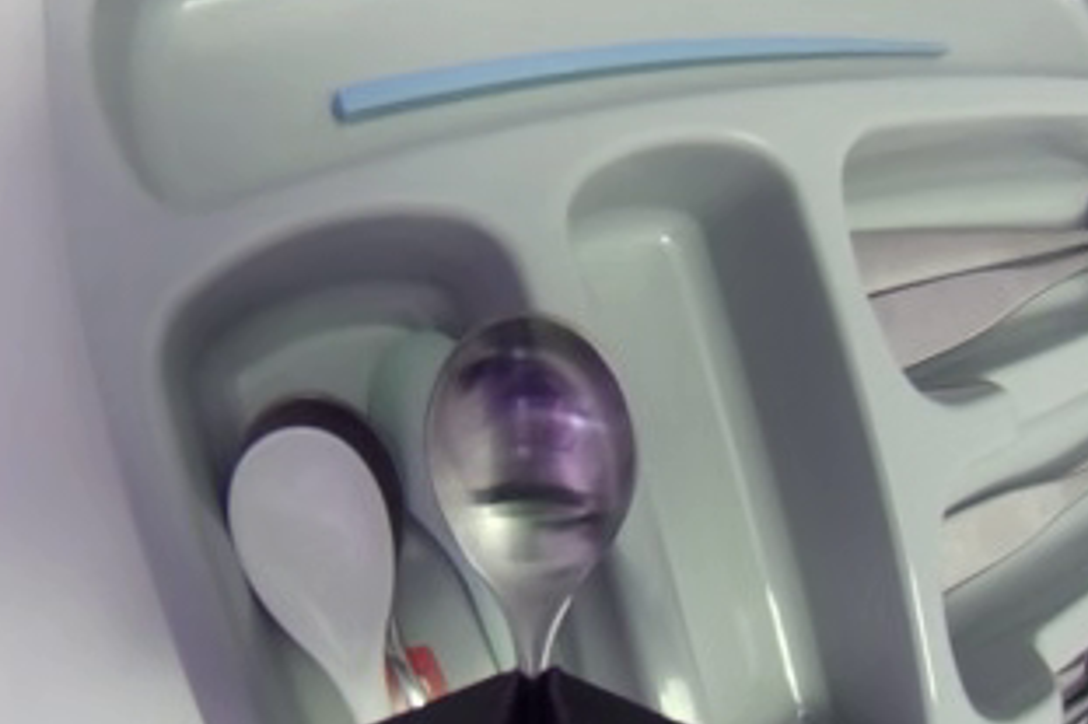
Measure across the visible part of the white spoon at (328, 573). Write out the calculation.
Actual size ≈ 2.5 cm
Opposite edges: (260, 599), (398, 547)
Size in the image = √((398 − 260)² + (599 − 547)²) = 147 px
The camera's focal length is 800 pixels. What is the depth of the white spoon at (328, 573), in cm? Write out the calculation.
Distance = focal length × actual size ÷ size in the image = 800 × 2.5 ÷ 147 = 13.6 cm
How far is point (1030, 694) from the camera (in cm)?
14.1
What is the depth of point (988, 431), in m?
0.13
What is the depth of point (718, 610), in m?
0.16
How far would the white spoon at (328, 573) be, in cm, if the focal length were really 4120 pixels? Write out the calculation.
Distance = focal length × actual size ÷ size in the image = 4120 × 2.5 ÷ 147 = 70.1 cm
